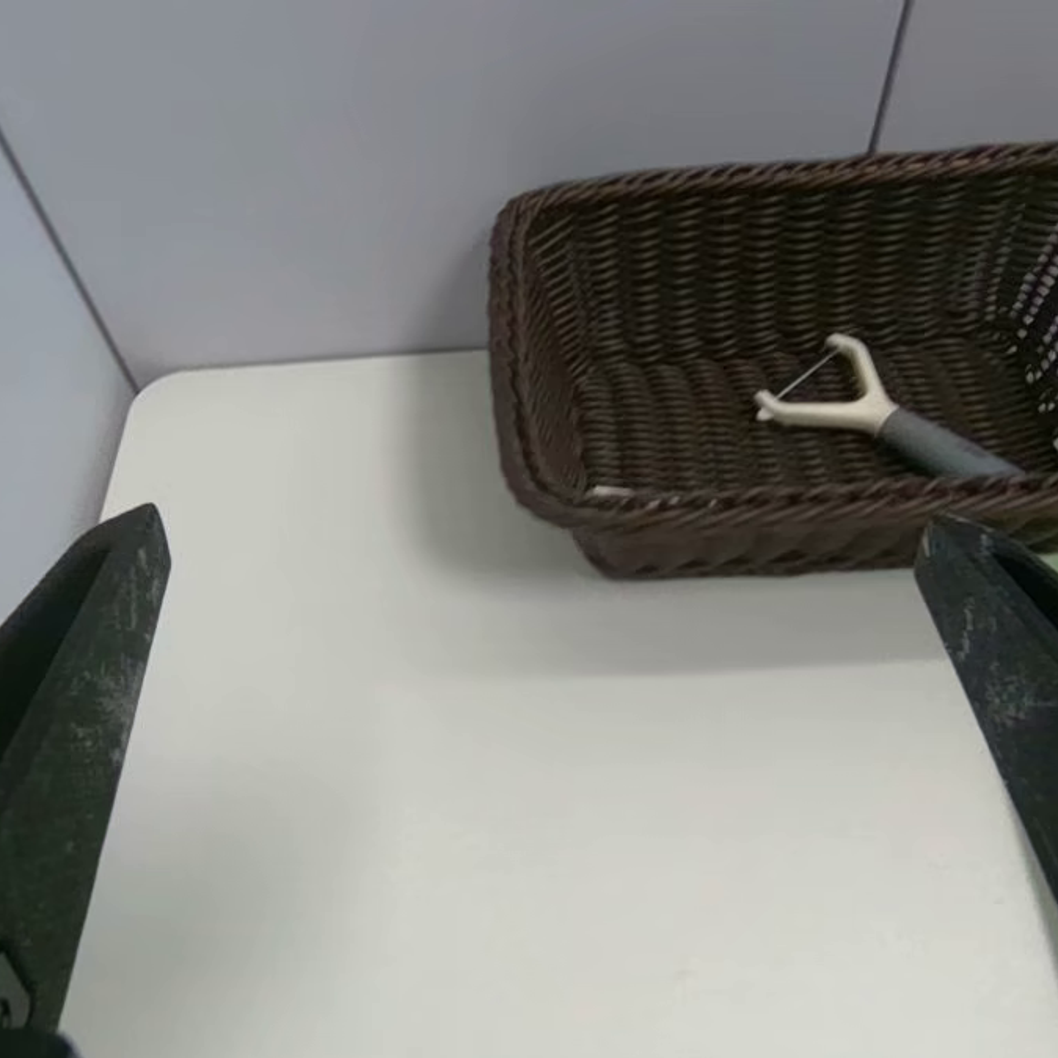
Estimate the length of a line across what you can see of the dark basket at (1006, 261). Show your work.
True span ≈ 18.9 cm
Edges: (874, 158), (904, 565)
Span in pixels = √((904 − 874)² + (565 − 158)²) = 408 px
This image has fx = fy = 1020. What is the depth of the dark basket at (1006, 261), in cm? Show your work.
Depth = focal length × true span / span in pixels = 1020 × 18.9 / 408 = 47.2 cm
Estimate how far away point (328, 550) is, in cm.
50.9
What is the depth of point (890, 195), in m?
0.471
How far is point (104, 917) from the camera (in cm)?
41.5
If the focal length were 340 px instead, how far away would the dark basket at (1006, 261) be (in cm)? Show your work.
Depth = focal length × true span / span in pixels = 340 × 18.9 / 408 = 15.7 cm
